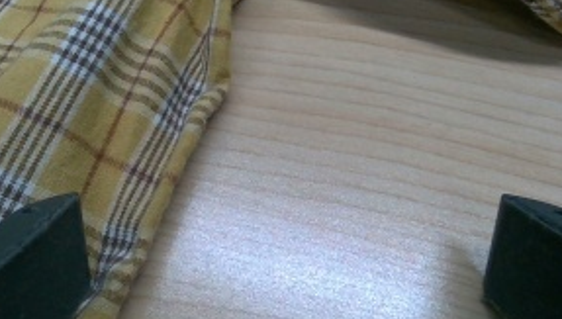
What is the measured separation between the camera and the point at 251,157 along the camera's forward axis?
0.382 feet

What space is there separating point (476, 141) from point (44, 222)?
111 millimetres

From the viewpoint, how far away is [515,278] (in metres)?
0.081

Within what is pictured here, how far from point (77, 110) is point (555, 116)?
13.3 cm

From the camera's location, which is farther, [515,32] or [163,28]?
[515,32]

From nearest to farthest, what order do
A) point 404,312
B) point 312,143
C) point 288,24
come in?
point 404,312, point 312,143, point 288,24

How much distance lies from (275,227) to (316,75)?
0.050 m

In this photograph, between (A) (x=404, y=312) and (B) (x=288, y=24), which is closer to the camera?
(A) (x=404, y=312)

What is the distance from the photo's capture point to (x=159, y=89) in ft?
0.374

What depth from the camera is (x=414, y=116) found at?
0.127 m

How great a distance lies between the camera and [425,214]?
11.2cm

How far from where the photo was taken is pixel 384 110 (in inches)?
5.00

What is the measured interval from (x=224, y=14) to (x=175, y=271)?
75mm

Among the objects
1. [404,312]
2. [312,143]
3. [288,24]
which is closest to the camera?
[404,312]

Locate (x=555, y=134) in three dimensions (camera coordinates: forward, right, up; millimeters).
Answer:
(127, 78, 7)

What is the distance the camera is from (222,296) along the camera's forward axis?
98mm

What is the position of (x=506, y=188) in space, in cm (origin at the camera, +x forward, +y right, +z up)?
(11.8, 6.0, -0.8)

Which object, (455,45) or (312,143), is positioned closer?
(312,143)

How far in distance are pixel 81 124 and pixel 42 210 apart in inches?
1.44

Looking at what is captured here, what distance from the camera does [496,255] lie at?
86 mm

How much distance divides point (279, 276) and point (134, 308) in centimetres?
3.5

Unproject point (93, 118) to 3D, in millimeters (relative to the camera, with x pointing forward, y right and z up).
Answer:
(105, -48, 10)

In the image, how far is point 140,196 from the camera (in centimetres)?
10.4
